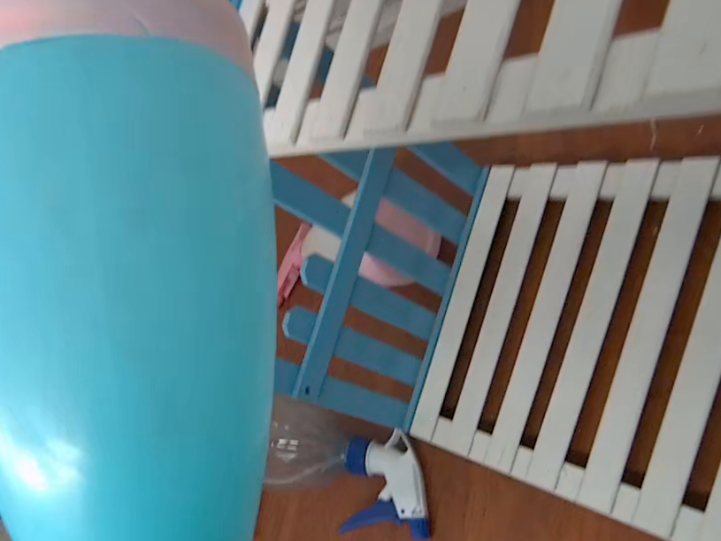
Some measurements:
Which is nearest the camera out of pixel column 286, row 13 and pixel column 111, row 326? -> pixel column 111, row 326
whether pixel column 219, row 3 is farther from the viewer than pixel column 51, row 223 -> yes
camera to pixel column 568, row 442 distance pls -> 43.6 cm
